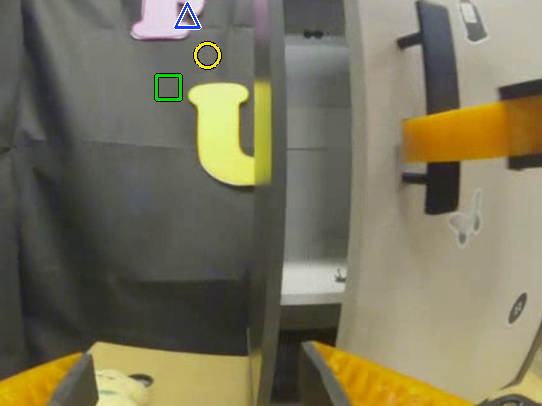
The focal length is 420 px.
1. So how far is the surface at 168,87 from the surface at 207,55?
6.7 in.
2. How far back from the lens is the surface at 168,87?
43.6 in.
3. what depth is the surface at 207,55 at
45.0 in.
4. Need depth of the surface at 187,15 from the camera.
45.0 in.
